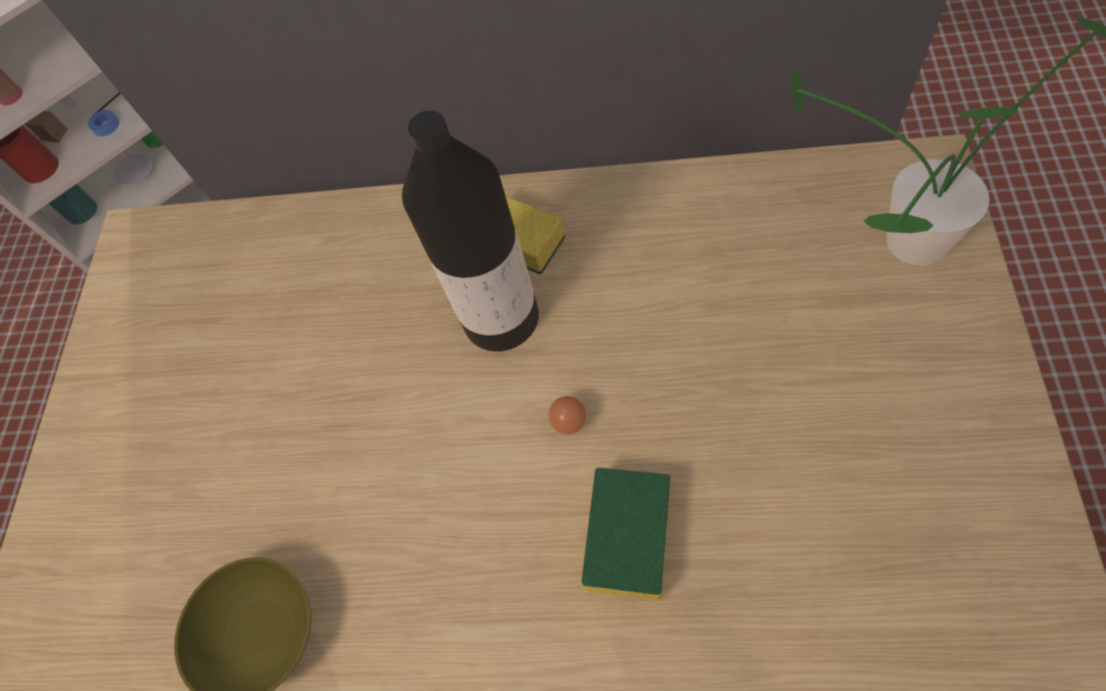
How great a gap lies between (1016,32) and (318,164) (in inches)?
71.16

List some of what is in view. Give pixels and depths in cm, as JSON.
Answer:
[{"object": "sponge", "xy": [626, 534], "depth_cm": 71.9}, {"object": "bottle", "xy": [469, 236], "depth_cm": 67.3}]

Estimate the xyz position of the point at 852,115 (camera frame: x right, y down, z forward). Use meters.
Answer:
(0.440, -0.338, 1.145)

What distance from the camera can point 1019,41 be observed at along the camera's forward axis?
1.980 meters

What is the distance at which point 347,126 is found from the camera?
1159 millimetres

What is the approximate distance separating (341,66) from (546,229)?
1.348 feet

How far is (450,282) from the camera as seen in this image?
2.445ft

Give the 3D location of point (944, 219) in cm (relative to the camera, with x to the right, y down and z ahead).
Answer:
(38.9, -12.5, 77.4)

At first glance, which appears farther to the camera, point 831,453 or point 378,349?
point 378,349

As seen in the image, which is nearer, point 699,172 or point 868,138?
point 699,172

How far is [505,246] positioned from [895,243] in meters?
0.428

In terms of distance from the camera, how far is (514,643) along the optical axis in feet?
2.372

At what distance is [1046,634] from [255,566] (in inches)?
28.40

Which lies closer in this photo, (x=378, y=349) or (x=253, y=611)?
(x=253, y=611)

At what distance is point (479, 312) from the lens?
786mm

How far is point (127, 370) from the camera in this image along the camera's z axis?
3.006 feet

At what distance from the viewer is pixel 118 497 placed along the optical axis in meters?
0.843

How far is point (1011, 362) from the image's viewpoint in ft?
2.573
